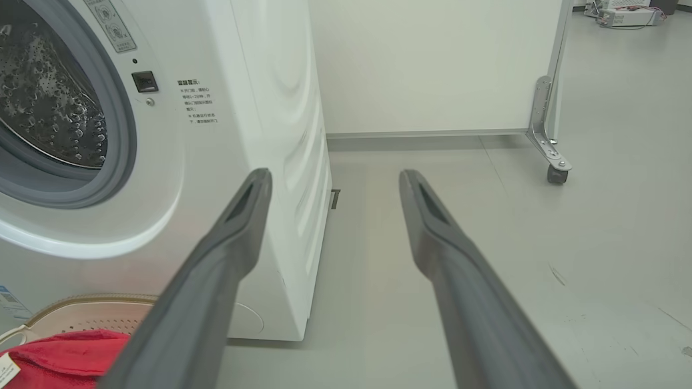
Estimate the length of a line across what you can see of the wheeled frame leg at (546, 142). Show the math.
True size ≈ 25.5 cm
Endpoints: (535, 89), (556, 184)
Apparent size = √((556 − 535)² + (184 − 89)²) = 97 px
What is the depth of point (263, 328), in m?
0.508
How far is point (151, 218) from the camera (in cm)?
41.3
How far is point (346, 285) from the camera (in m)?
0.633
